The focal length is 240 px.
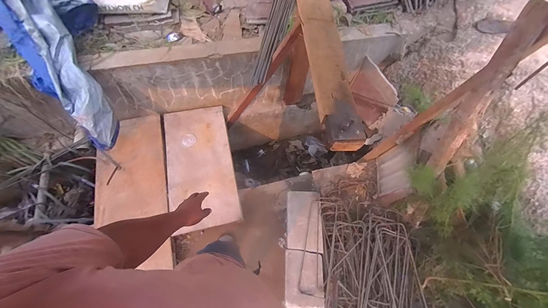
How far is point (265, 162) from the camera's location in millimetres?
2212

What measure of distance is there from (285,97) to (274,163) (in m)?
0.658

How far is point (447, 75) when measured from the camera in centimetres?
133.3

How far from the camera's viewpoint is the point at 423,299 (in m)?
1.097

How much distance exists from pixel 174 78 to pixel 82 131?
67.7 centimetres

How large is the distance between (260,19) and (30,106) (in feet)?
4.595

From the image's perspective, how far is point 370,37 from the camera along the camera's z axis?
142.7 cm

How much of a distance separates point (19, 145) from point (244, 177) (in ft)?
4.776

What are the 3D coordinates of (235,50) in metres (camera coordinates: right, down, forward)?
(-0.223, -0.600, 1.371)

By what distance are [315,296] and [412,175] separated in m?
0.785

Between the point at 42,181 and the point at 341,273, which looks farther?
the point at 42,181

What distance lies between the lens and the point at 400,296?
1.121 metres

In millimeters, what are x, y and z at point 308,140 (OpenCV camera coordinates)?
(321, -123, 2203)

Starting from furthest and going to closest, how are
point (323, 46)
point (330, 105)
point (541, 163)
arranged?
point (541, 163), point (323, 46), point (330, 105)

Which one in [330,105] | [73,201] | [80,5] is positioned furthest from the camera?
[73,201]

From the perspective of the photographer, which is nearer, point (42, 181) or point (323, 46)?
point (323, 46)

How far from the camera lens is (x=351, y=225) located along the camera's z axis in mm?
1309

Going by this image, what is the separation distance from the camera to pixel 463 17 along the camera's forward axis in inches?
54.95

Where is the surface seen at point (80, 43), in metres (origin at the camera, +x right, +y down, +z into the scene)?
(-1.104, -0.630, 1.341)

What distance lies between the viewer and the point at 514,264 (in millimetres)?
850

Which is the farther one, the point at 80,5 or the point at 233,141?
the point at 233,141

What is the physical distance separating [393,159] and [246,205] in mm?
935

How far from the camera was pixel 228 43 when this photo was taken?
1.412 m
